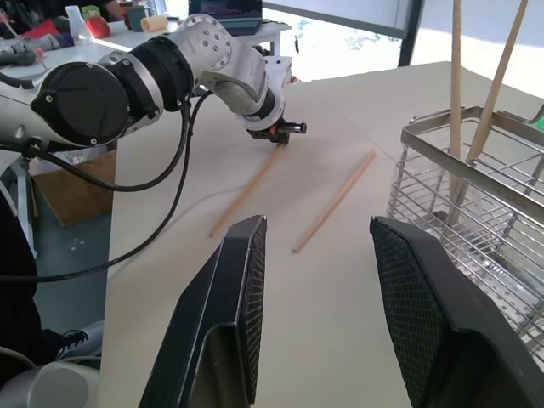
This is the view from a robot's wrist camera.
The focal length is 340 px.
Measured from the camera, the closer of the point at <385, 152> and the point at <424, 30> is the point at <385, 152>.
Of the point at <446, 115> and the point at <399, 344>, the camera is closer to the point at <399, 344>.
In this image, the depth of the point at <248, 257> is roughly 7 cm.
